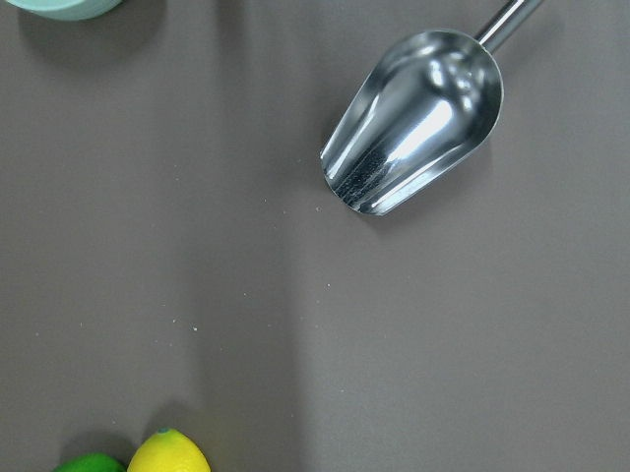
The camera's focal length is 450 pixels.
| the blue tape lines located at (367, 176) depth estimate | Not visible |
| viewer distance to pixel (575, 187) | 354 mm |
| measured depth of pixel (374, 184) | 351 mm |
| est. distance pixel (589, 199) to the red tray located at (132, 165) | Not in this picture |
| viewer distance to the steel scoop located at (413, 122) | 342 mm |
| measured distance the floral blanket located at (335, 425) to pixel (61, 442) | Not in frame |
